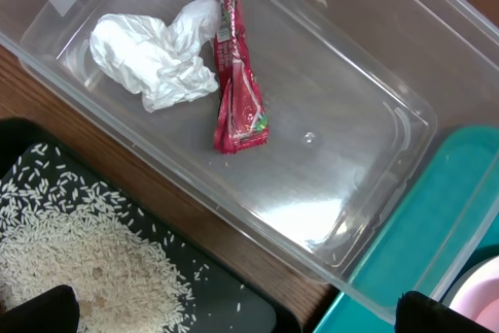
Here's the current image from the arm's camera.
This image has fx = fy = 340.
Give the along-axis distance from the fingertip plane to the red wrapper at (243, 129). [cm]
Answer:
~18 cm
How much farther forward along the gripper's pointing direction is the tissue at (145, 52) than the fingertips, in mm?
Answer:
~166 mm
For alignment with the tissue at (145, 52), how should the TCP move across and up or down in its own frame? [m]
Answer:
Left 0.06 m, up 0.06 m
